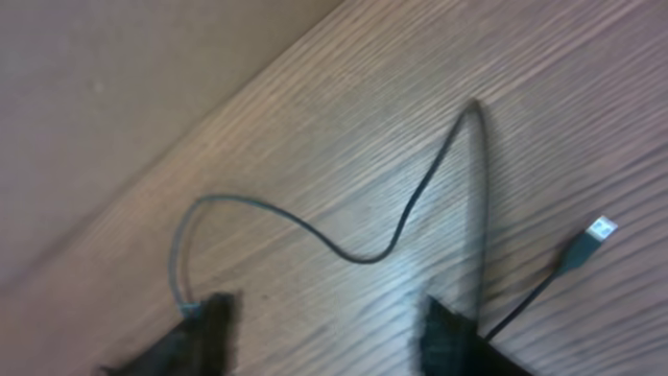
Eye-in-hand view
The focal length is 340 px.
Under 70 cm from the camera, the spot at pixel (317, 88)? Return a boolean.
true

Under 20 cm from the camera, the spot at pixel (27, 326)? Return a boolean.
false

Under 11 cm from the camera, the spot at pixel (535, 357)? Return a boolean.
false

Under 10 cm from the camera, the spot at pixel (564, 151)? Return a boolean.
false

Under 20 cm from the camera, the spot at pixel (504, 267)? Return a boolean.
false

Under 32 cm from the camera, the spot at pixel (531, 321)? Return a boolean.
true

